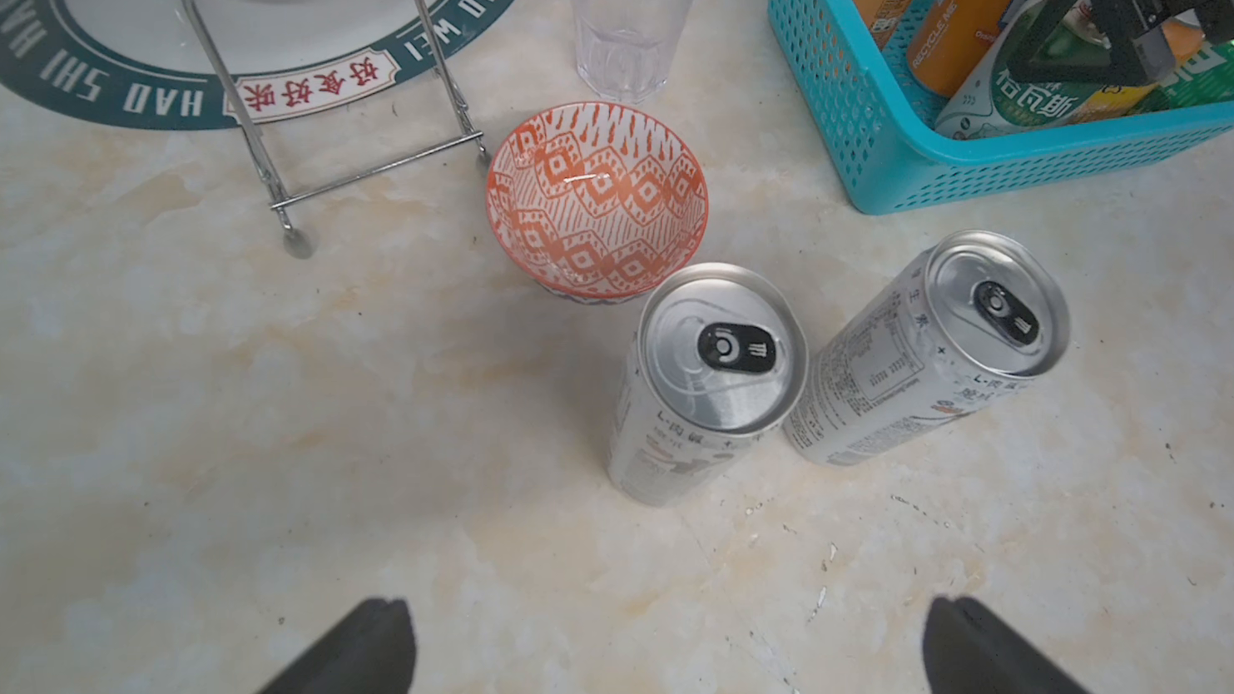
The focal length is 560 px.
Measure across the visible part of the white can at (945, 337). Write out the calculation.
Physical span: about 14.2 cm
Edges: (791, 441), (1045, 271)
Span in pixels = sqrt((1045 - 791)^2 + (441 - 271)^2) = 306 px
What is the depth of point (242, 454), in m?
0.26
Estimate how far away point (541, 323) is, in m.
0.31
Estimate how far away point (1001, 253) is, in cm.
20.1
